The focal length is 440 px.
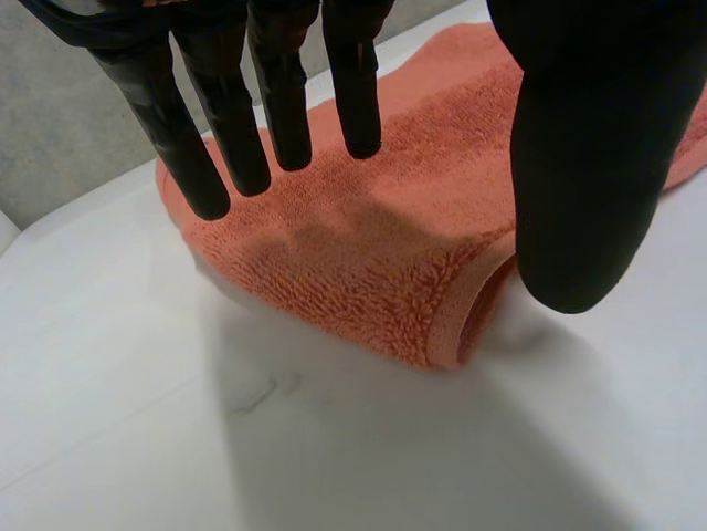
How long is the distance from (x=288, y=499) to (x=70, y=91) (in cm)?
63.7

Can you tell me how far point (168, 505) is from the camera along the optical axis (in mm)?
128

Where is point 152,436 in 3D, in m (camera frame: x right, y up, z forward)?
(-0.072, -0.059, 0.153)

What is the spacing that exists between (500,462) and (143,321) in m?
0.185

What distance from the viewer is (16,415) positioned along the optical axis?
19.8cm

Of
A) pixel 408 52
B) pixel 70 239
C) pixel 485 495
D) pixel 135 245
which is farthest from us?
pixel 408 52

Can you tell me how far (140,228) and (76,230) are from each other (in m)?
0.127

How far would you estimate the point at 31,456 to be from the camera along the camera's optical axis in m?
0.171

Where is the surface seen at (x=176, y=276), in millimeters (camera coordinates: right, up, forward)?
(-102, -4, 247)

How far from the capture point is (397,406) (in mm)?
128

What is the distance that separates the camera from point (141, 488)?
0.137 meters

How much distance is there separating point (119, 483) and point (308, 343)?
0.252 ft

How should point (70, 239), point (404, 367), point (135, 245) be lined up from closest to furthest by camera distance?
point (404, 367), point (135, 245), point (70, 239)

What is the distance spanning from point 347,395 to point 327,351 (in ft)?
0.070

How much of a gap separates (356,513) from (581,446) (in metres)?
0.059

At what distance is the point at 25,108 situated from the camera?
550 millimetres

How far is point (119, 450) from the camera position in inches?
6.05

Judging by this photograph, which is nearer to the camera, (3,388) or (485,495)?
(485,495)

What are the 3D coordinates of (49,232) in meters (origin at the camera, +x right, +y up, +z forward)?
(-0.337, 0.040, 0.475)

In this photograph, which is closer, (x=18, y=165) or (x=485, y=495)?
(x=485, y=495)

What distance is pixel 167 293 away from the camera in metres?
0.234

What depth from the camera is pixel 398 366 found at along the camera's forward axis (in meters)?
0.139
